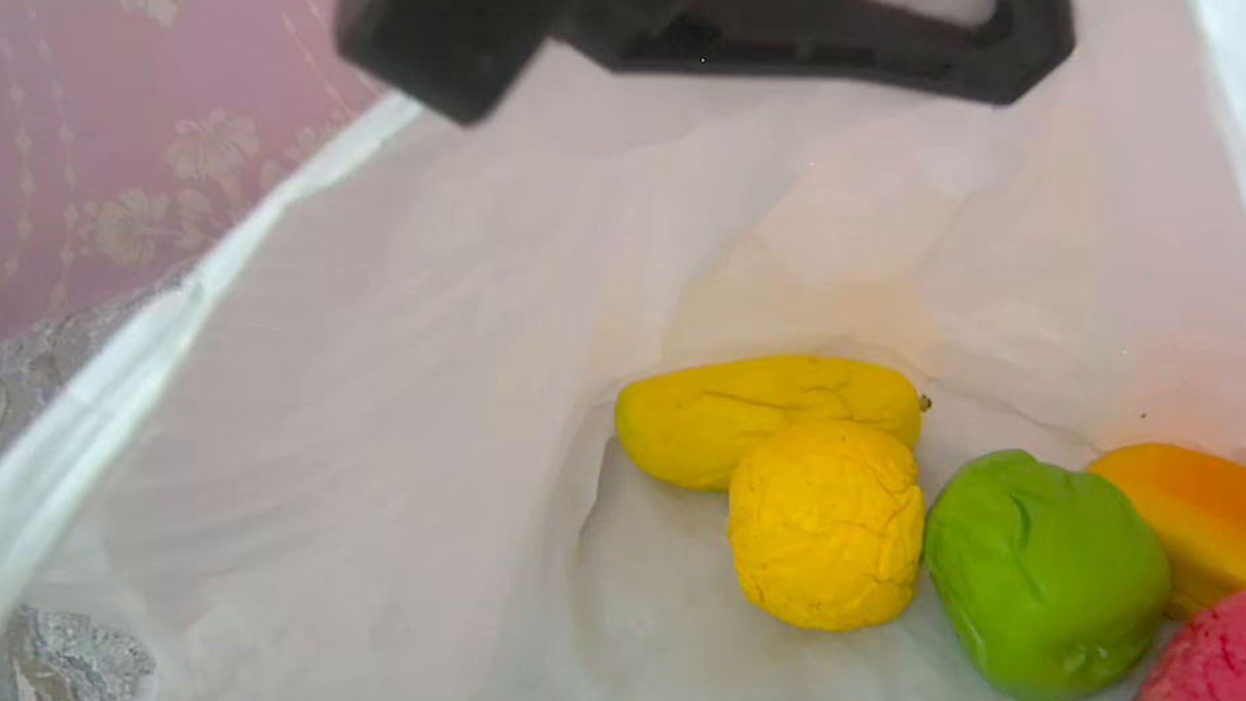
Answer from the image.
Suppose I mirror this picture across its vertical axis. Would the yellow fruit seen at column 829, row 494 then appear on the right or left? left
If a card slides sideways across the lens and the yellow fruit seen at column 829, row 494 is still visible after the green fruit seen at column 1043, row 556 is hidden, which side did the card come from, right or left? right
